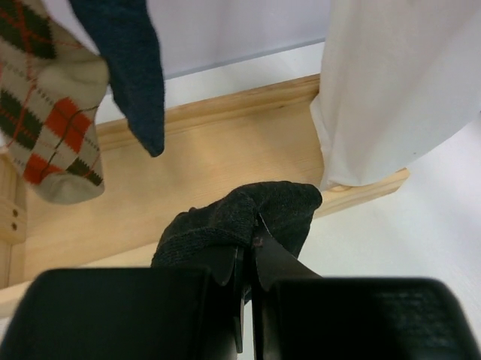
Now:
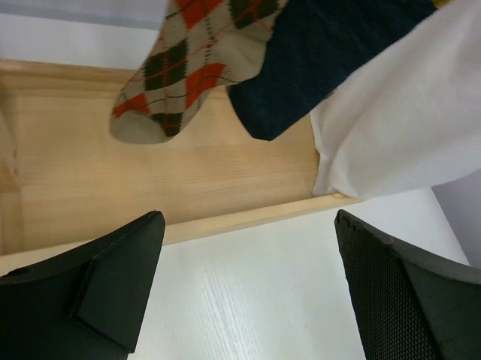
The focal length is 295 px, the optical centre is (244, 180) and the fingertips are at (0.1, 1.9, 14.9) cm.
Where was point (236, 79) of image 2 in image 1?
[90, 105]
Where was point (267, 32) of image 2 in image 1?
[82, 48]
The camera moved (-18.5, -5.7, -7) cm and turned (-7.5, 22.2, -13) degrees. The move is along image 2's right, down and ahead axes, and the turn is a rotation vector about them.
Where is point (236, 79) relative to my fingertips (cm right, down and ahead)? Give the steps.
Match in image 1: (90, 105)
Lens distortion: small
Without the rotation = (90, 105) rotated by (7.5, -22.2, 13) degrees = (-82, -39)
Disparity in x = -82 - 236 = -318 px
Pixels from centre = -82 - 244 = -326 px
Depth = (focal length * move right - pixels from centre * move ahead) / disparity = (295 * (-18.5) - (-326) * (-7)) / (-318) = (-5457.5 - 2282) / (-318) = -7739.5 / (-318) = 24.3 cm
Right of the camera = (x - centre x) * depth / focal length = (236 - 244) * 24.3 / 295 = -0.7 cm
Down from the camera = (y - centre y) * depth / focal length = (79 - 180) * 24.3 / 295 = -8.3 cm
Offset = (right, down, depth) - fingertips = (-0.7, -8.3, 24.3) - (0.1, 1.9, 14.9) = (-0.8, -10.2, 9.4) cm
Would closing now pinch that exact spot? no
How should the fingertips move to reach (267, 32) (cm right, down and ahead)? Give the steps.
Match in image 1: (82, 48)
Lens distortion: small
Without the rotation = (82, 48) rotated by (7.5, -22.2, 13) degrees = (-85, -133)
Disparity in x = -85 - 267 = -352 px
Pixels from centre = -85 - 244 = -329 px
Depth = (focal length * move right - pixels from centre * move ahead) / disparity = (295 * (-18.5) - (-329) * (-7)) / (-352) = (-5457.5 - 2303) / (-352) = -7760.5 / (-352) = 22.0 cm
Right of the camera: about 1.8 cm
Down from the camera: about -11.2 cm
Offset = (right, down, depth) - fingertips = (1.8, -11.2, 22.0) - (0.1, 1.9, 14.9) = (1.7, -13.1, 7.1) cm
Would closing now pinch that exact spot? no
